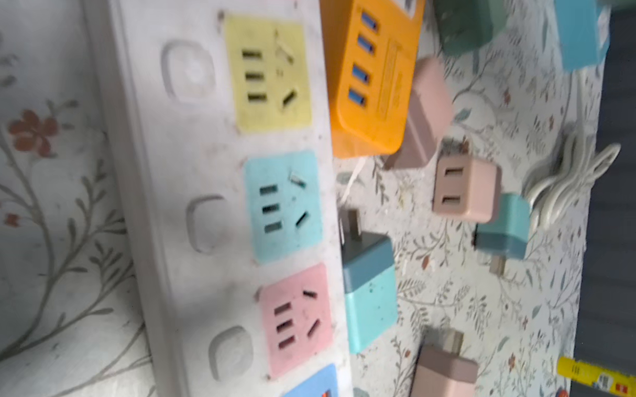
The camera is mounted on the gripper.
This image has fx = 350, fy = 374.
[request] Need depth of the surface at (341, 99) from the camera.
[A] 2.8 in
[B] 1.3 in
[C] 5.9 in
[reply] [C]
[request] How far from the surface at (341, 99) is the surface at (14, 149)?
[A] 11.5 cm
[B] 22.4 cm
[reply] [A]
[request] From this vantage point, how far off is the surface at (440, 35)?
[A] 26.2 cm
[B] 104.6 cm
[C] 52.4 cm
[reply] [A]
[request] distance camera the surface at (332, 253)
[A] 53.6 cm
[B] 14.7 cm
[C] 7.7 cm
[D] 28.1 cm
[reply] [B]
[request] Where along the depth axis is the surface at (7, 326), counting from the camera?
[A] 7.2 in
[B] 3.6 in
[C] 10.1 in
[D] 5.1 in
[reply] [B]
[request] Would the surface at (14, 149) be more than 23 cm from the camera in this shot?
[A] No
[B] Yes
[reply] [A]
